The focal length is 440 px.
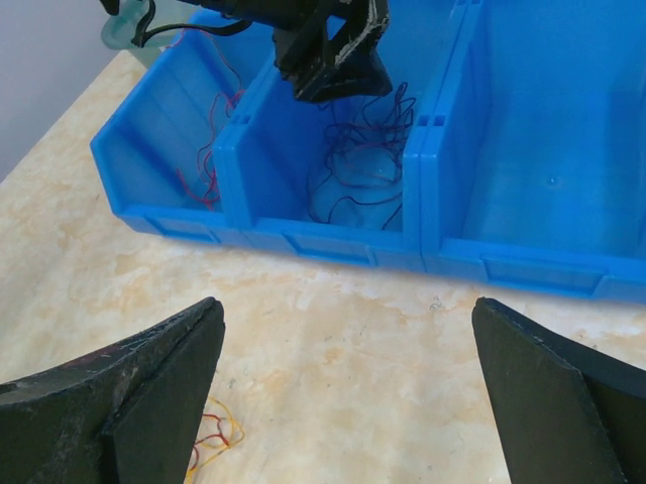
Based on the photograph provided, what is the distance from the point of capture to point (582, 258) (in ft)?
0.816

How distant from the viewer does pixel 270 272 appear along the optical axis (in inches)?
15.77

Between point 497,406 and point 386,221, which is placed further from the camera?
point 386,221

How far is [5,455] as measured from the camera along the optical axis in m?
0.059

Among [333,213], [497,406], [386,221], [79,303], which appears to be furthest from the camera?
[79,303]

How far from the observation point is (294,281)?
385 mm

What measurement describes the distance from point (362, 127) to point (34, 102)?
58.1cm

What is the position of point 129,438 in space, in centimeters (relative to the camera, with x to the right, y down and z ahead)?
(-3.8, 3.9, 9.0)

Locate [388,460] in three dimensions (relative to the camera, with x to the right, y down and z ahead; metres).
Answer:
(0.043, 0.142, 0.280)

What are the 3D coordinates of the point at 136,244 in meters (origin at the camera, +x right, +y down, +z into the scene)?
(-0.198, 0.003, 0.485)

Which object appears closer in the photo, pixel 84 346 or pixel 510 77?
pixel 510 77

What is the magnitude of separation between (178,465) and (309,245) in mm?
242

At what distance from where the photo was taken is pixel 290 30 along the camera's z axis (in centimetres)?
28.5

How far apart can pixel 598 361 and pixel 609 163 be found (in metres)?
0.320

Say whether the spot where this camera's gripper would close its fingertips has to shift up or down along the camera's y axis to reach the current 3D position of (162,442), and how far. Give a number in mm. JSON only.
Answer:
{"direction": "down", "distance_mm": 25}

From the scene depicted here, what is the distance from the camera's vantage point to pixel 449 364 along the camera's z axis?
298mm

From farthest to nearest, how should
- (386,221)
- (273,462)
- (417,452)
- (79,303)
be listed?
(79,303)
(386,221)
(273,462)
(417,452)

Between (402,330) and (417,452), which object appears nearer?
(417,452)

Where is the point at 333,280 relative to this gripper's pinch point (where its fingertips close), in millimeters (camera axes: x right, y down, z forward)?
(0, 11, 222)

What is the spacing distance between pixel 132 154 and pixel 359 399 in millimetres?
309

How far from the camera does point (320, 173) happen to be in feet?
1.428

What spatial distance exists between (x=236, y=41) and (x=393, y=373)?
39.0 centimetres

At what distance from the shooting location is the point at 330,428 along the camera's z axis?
305 millimetres

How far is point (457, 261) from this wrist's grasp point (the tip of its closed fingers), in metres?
0.158

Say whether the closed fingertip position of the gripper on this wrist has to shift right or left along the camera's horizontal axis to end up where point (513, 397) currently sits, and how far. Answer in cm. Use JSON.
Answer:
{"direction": "right", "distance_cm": 4.0}

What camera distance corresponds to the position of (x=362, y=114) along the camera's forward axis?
0.452 metres

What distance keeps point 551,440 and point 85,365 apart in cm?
9.8
